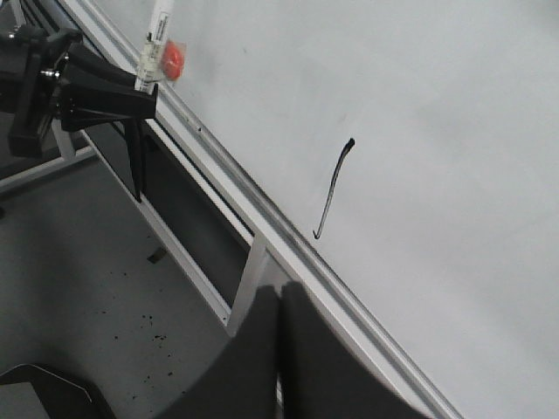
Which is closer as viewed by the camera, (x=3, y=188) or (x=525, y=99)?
(x=525, y=99)

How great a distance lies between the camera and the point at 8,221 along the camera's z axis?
1.22 metres

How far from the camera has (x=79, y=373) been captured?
3.429ft

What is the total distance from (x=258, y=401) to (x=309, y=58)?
253 millimetres

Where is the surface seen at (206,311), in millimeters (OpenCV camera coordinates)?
(-213, 310, 1198)

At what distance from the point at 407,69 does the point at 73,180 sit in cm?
129.7

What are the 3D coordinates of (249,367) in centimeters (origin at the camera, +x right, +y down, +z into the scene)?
(-0.6, 2.9, 7.4)

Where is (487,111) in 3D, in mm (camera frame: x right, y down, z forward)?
(98, -43, 207)

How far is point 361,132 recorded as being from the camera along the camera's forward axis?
0.907ft

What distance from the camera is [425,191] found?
25.8cm

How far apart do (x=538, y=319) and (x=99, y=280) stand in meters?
1.16

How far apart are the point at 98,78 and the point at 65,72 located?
0.03 meters

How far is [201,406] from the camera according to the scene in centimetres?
6.2

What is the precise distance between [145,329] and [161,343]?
0.06m

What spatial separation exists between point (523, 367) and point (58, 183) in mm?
1334

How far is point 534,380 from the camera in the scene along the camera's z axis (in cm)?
26.5

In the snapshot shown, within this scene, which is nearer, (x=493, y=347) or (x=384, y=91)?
(x=384, y=91)

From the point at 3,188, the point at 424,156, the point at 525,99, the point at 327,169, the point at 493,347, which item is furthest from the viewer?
the point at 3,188

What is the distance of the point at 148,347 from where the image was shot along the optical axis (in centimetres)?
112.1

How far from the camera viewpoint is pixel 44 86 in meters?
0.31

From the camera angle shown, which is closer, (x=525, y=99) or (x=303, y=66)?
(x=525, y=99)

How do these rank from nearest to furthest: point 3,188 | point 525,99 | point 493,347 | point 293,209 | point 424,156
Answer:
point 525,99
point 424,156
point 493,347
point 293,209
point 3,188

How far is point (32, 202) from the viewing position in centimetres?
125.7
